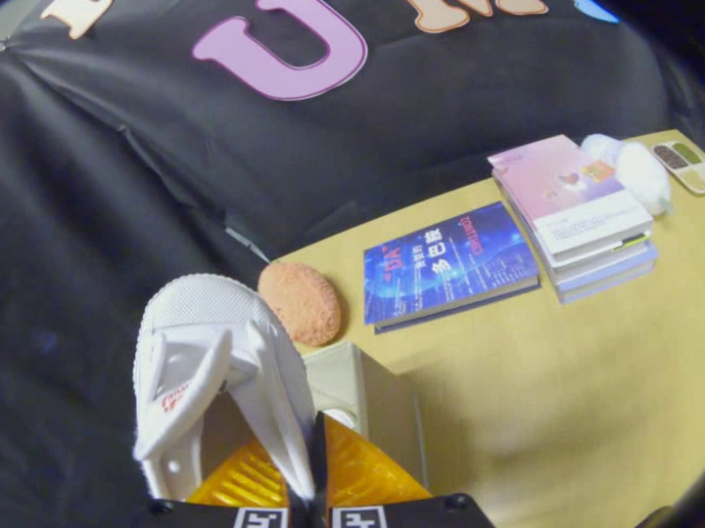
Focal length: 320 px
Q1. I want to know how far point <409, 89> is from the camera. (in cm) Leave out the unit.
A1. 56.3

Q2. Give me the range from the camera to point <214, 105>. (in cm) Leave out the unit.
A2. 56.5

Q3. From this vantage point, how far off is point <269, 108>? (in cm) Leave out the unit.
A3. 58.9

